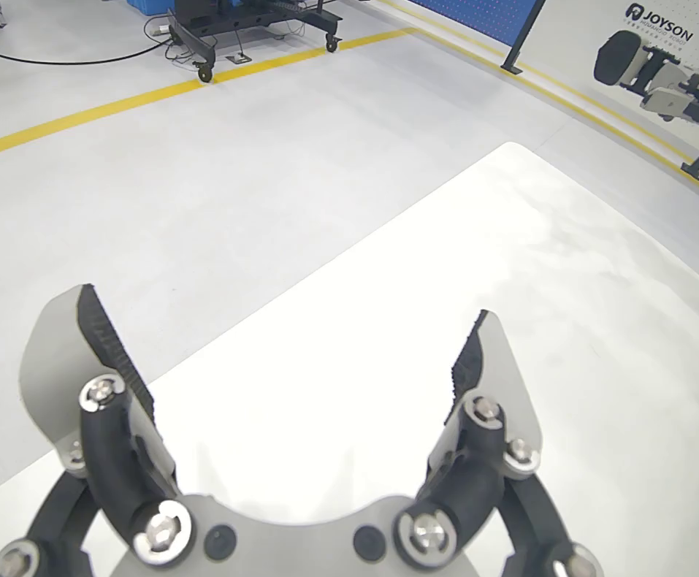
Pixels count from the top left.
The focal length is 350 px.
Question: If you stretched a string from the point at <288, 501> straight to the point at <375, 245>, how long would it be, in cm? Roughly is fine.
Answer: 30

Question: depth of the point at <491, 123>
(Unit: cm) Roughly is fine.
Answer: 217

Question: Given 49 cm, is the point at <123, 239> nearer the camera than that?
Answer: nope

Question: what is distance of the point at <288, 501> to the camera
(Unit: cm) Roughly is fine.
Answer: 26

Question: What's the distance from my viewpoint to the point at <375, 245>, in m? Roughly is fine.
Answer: 0.46

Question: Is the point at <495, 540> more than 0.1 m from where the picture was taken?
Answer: yep

